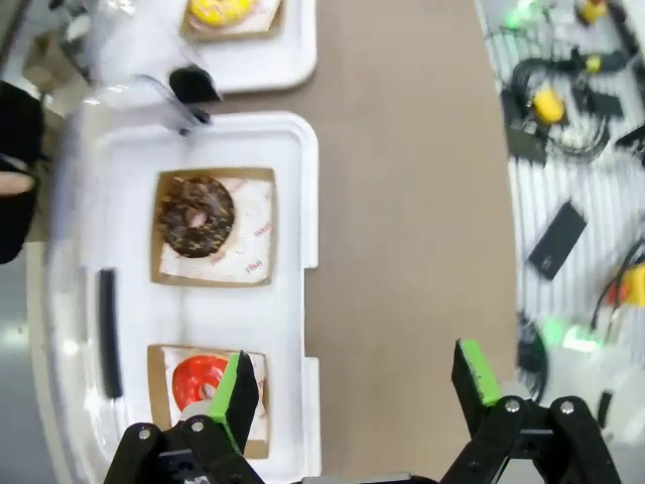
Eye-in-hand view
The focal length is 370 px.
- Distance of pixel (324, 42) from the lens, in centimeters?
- 44.3 cm.
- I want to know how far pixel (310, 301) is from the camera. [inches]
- 16.2 in.
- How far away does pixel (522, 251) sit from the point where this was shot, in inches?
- 21.8 in.
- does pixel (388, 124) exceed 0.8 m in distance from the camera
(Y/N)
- N.
